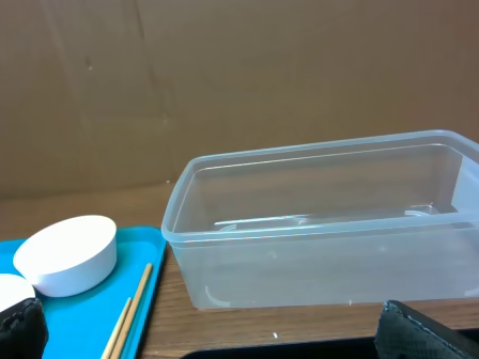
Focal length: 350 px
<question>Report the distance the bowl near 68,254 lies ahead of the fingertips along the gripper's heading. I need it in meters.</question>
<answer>around 0.251 meters</answer>
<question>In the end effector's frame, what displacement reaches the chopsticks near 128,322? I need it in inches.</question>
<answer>left by 3.2 inches, then down by 7.3 inches, then forward by 7.1 inches</answer>
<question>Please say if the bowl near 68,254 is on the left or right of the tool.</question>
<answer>left</answer>
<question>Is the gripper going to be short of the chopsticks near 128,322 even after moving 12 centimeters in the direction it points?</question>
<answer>yes</answer>
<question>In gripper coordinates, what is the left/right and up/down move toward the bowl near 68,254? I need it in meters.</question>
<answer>left by 0.160 meters, then down by 0.156 meters</answer>
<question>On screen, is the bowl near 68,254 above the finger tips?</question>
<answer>yes</answer>
